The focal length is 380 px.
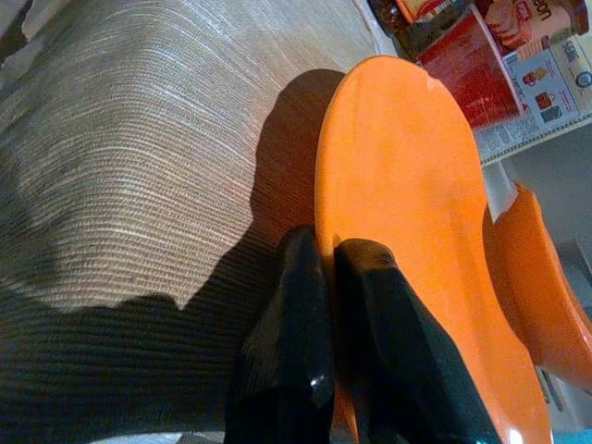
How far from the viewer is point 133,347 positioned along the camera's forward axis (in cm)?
7.4

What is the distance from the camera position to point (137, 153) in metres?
0.089

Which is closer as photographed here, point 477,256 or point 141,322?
point 141,322

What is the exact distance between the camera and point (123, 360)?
7.2 centimetres

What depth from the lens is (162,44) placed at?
0.361 ft

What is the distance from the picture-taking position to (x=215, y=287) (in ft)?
0.299

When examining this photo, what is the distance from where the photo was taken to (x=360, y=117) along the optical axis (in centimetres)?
14.3

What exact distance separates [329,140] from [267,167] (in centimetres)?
2.2

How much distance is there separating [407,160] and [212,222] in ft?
0.353

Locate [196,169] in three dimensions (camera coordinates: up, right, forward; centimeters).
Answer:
(1.4, -2.8, 9.9)

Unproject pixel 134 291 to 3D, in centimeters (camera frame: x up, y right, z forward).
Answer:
(-1.4, -3.4, 7.7)

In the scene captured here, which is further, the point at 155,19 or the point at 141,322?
the point at 155,19

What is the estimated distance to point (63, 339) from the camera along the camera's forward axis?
0.224 feet

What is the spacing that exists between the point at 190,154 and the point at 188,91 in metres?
0.023

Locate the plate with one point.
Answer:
[407, 213]

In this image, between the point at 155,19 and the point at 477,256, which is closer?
the point at 155,19

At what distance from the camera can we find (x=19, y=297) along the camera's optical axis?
0.074 m
